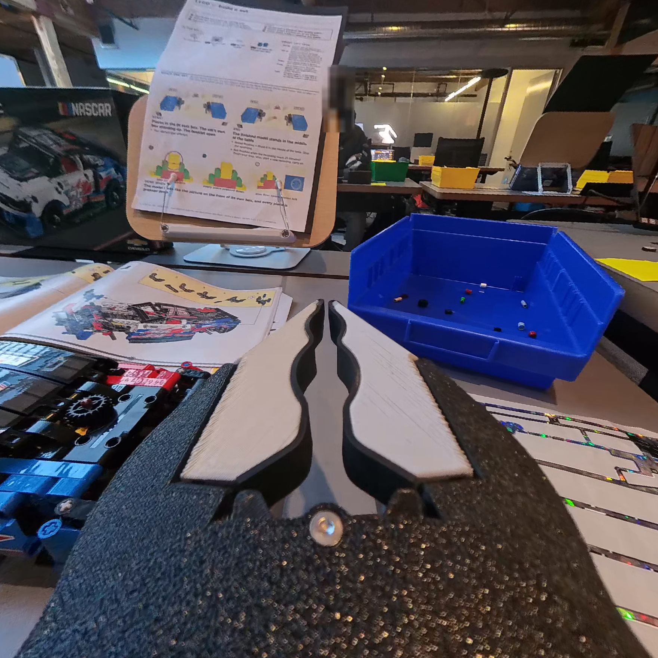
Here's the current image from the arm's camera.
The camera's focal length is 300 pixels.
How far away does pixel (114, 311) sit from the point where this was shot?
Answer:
34.1 centimeters.
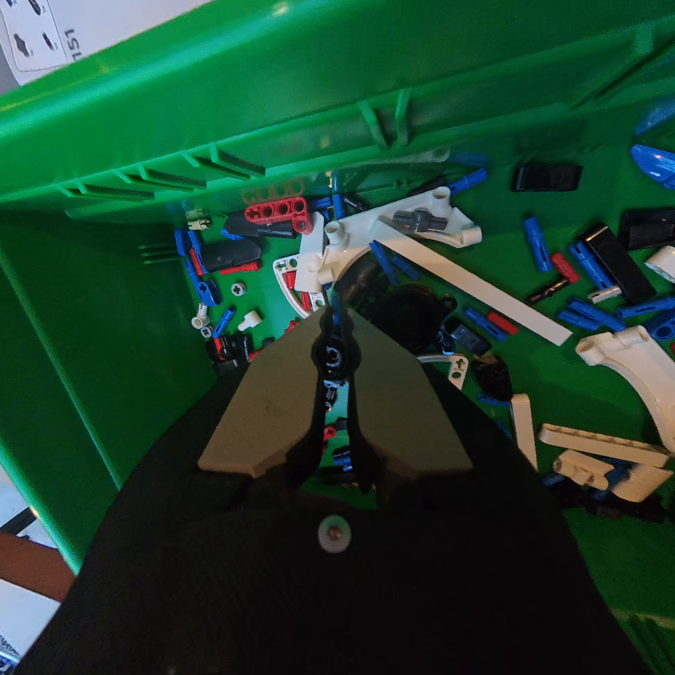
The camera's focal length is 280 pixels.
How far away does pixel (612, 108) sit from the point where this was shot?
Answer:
7.2 centimeters.
